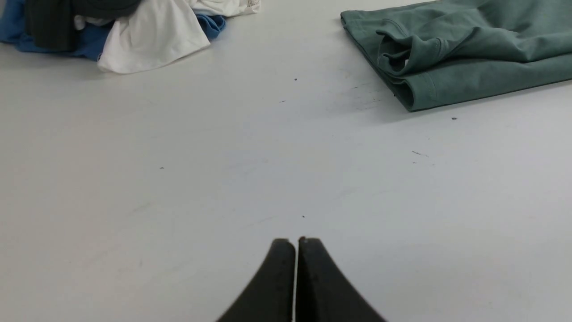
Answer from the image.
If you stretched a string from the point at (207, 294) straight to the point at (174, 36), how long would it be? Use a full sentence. The distance of the point at (207, 294) from the point at (174, 36) is about 37.3 cm.
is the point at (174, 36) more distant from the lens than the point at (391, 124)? Yep.
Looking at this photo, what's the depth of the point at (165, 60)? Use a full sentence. Measured from the camera, the point at (165, 60) is 52.3 cm away.
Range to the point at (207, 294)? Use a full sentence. The range from the camera to the point at (207, 294) is 26.0 cm.
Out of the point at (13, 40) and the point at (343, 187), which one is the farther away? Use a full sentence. Of the point at (13, 40) and the point at (343, 187), the camera is farther from the point at (13, 40).
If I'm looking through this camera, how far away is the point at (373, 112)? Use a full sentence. Looking through the camera, the point at (373, 112) is about 38.9 cm away.
